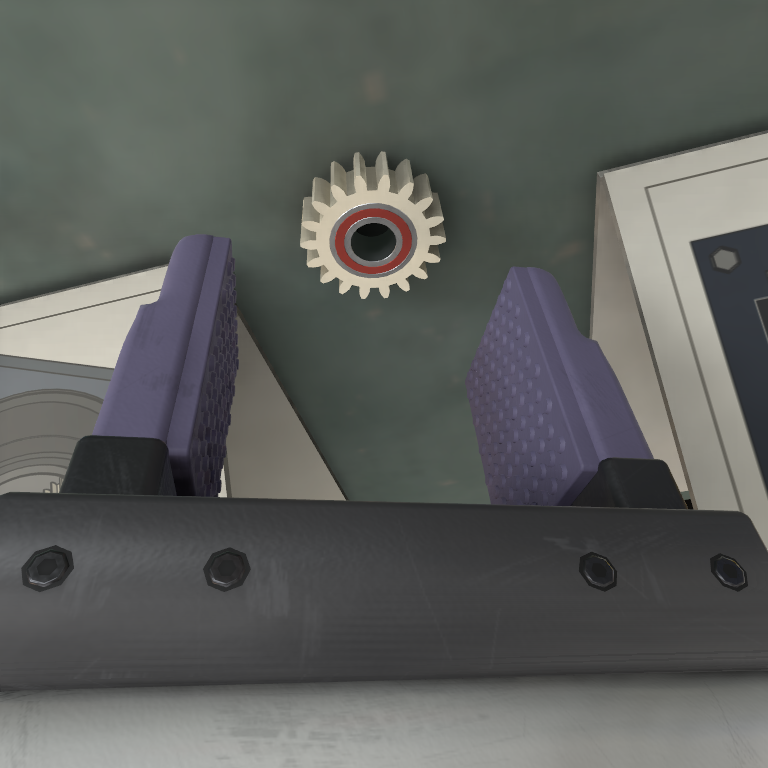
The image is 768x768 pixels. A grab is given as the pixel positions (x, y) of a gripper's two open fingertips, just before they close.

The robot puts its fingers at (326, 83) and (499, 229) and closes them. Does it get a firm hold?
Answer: No

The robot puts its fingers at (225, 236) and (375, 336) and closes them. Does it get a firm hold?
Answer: No

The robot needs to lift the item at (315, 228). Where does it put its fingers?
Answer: [[263, 230], [482, 213]]

